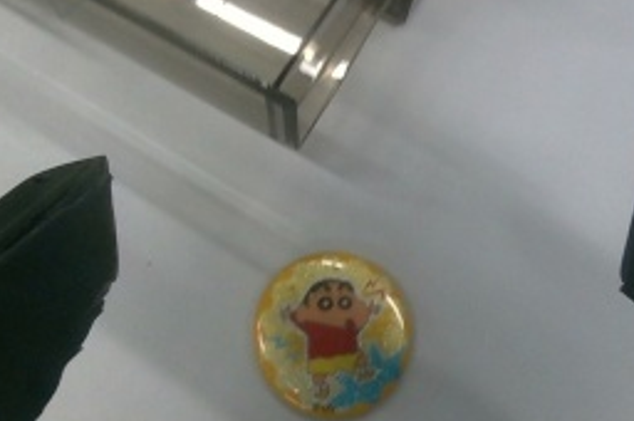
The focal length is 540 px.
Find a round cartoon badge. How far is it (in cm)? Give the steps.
Pixel: (335, 325)
Edge pixels: (256, 335), (409, 335)
Size in the image = 409 − 256 = 153 px
Real size ≈ 4.3 cm
Distance = focal length × real size ÷ size in the image = 540 × 4.3 ÷ 153 = 15.2 cm
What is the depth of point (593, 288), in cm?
16.5
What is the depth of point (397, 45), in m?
0.195
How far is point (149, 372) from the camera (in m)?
0.147
